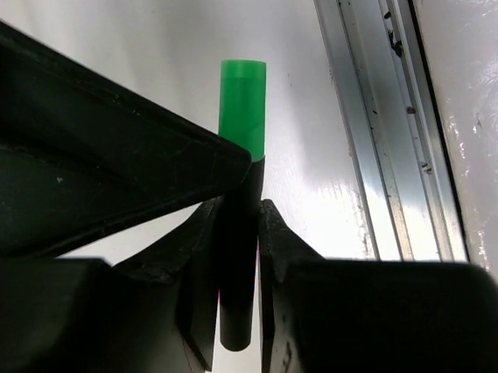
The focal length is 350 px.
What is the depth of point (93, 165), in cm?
8.9
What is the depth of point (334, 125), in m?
0.270
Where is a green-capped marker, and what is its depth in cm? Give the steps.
Position in the image: (241, 120)
Opposite edges: (219, 110), (264, 112)
Apparent span = √((264 − 219)² + (112 − 110)²) = 45 px
Real span ≈ 1.5 cm
Depth = focal length × real span ÷ apparent span = 350 × 1.5 ÷ 45 = 11.7 cm
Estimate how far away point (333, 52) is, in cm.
26.3
